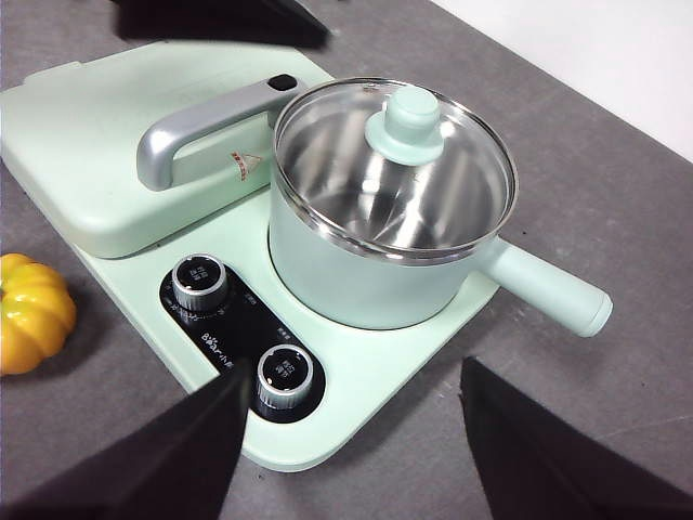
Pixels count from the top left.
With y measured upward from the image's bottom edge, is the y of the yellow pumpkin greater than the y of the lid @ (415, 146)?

No.

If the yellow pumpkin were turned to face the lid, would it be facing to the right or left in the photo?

Right.

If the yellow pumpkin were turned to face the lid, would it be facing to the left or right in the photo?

Right.

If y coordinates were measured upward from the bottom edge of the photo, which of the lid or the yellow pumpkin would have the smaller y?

The yellow pumpkin.

